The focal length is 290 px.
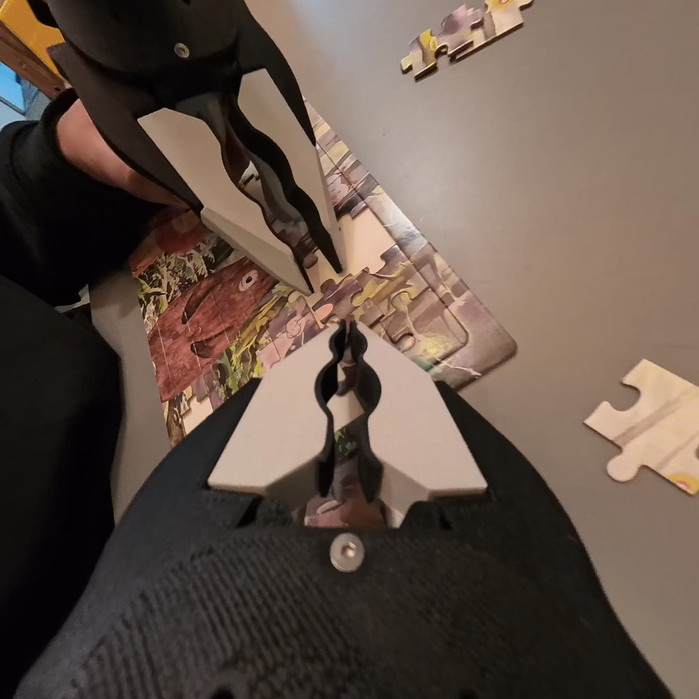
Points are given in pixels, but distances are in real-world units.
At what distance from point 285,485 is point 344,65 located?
0.277 m

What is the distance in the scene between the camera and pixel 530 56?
15.1cm

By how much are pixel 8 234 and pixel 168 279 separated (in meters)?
0.134

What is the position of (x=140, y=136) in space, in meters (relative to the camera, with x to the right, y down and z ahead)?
(-0.089, -0.090, 0.124)

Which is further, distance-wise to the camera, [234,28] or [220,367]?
[220,367]

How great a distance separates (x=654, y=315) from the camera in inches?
4.30

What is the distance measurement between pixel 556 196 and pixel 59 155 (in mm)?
312

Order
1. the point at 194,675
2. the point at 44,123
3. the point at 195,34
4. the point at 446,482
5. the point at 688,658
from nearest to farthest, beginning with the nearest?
the point at 194,675 < the point at 446,482 < the point at 688,658 < the point at 195,34 < the point at 44,123

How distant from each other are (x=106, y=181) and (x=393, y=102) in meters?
0.201

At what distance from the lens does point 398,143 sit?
0.177m

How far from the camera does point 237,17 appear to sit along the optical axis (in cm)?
13.7

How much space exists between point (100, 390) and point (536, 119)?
34.0 cm

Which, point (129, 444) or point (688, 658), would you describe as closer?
point (688, 658)

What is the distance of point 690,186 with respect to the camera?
11.2 centimetres

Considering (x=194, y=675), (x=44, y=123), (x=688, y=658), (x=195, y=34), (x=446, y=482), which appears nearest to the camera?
(x=194, y=675)

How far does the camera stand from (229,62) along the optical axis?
0.460ft

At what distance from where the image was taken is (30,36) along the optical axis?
0.325 m

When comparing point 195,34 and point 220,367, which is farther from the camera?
point 220,367

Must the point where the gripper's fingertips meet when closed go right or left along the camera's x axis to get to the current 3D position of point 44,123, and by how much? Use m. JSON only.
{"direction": "left", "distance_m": 0.207}

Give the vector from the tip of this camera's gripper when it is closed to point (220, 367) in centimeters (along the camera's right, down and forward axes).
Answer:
(-8.9, 2.7, 5.0)

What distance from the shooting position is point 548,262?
12.9 cm

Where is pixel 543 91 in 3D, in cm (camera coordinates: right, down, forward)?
(9.6, -12.7, 14.5)

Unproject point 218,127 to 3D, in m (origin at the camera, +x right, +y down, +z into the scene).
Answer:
(-0.070, -0.118, 0.157)

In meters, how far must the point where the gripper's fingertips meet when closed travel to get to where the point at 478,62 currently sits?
0.164

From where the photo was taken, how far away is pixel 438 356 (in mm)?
141

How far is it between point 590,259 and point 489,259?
0.038m

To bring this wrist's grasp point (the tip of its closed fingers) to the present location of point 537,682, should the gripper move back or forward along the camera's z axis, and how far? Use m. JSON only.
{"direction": "back", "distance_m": 0.115}
